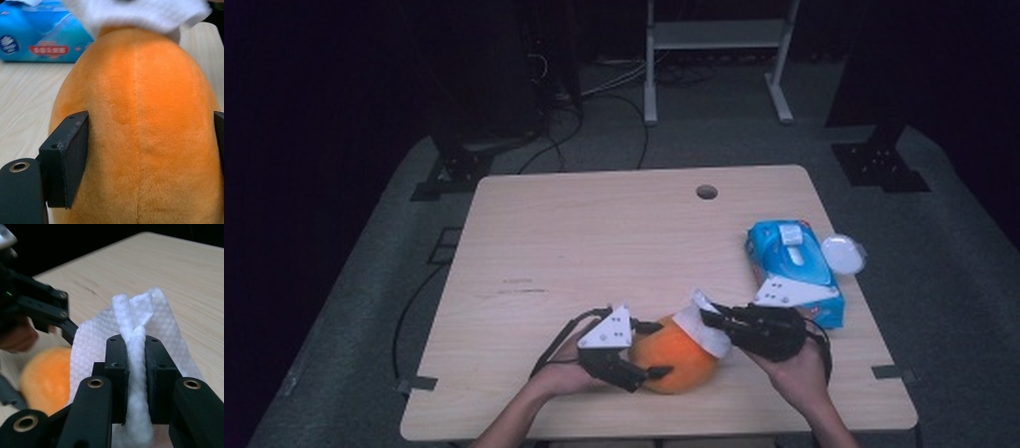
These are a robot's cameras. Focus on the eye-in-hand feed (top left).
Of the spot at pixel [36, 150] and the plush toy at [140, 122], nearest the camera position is the plush toy at [140, 122].
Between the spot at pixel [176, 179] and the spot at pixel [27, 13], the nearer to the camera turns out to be the spot at pixel [176, 179].
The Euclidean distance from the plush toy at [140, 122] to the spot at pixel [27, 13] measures thirty centimetres.
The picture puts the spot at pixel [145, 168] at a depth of seven centimetres.
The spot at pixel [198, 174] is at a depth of seven centimetres.
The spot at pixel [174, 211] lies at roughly seven centimetres from the camera.
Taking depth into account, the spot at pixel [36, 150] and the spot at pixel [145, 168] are sixteen centimetres apart.
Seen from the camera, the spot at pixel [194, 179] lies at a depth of seven centimetres.
